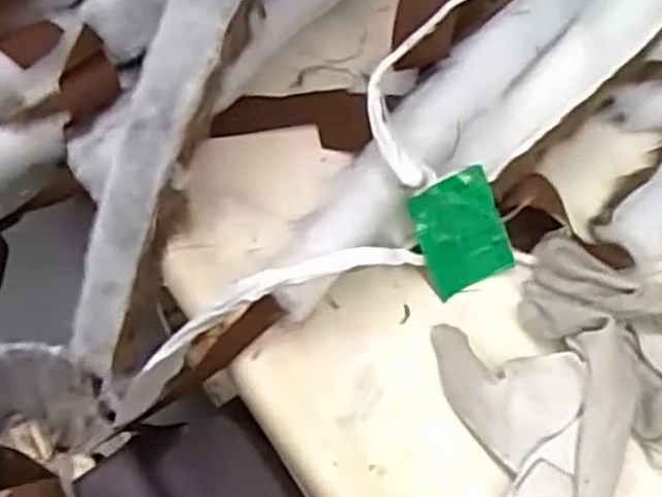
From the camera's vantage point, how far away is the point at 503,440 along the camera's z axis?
359mm

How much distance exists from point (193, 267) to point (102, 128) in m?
0.084

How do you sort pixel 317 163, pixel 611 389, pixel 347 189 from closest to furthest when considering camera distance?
pixel 611 389
pixel 347 189
pixel 317 163

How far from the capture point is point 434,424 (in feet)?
1.222

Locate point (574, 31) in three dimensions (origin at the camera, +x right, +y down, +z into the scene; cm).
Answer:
(13.2, -11.7, 43.5)

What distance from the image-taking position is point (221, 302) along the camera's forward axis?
38.6 centimetres

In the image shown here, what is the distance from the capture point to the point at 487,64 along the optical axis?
1.377 ft

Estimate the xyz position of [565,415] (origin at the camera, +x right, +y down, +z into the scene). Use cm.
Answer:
(10.6, 7.5, 35.7)

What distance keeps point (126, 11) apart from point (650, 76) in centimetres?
28.3

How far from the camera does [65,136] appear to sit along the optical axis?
1.400 ft

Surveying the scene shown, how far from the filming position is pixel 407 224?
1.300 ft

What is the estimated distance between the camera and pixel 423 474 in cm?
36.3

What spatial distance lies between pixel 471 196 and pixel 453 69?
2.70 inches

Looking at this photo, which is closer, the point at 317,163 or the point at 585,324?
the point at 585,324

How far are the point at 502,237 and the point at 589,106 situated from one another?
0.293 feet

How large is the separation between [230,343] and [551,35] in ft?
0.772

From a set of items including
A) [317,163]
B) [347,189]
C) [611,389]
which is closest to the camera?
[611,389]

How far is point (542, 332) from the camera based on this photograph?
1.269ft

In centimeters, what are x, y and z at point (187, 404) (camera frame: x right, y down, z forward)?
(-9.5, 10.4, 54.1)

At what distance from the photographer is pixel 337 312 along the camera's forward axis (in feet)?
1.332

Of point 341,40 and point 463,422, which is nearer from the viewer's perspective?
point 463,422

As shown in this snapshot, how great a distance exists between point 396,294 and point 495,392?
0.075 metres
